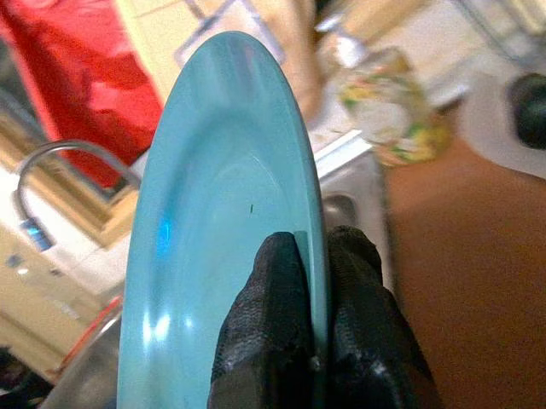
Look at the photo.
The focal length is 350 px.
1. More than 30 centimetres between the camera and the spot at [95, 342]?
yes
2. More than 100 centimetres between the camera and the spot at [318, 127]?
no
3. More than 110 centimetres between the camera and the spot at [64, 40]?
no
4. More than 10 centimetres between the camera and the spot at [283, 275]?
no
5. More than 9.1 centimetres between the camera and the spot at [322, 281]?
no
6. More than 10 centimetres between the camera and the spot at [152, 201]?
yes
